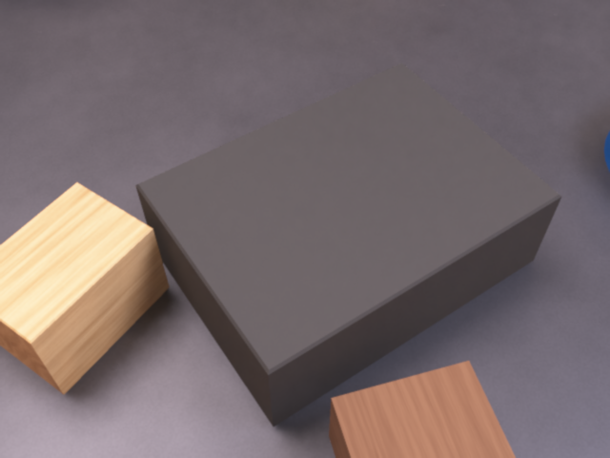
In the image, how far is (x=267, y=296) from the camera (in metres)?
0.193

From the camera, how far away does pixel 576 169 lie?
272mm

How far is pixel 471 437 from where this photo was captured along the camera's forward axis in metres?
0.178

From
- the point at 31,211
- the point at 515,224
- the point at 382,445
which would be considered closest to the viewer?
the point at 382,445

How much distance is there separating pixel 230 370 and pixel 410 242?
0.070 meters

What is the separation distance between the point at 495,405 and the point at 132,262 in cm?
11.9

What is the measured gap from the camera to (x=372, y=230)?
0.207m

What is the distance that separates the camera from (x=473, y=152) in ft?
0.746

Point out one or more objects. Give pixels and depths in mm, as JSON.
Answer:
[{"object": "box", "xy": [343, 233], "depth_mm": 207}]

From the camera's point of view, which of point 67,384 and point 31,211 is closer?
point 67,384

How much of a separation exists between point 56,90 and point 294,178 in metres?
0.141

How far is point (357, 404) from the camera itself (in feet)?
0.601

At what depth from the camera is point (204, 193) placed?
217mm

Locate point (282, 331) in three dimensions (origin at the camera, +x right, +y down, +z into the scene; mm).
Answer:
(-6, 28, 186)

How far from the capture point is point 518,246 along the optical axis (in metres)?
0.224

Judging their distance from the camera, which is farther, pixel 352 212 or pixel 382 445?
pixel 352 212

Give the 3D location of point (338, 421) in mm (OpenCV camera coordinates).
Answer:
(9, 50, 180)

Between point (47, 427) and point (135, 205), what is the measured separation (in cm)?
8.8
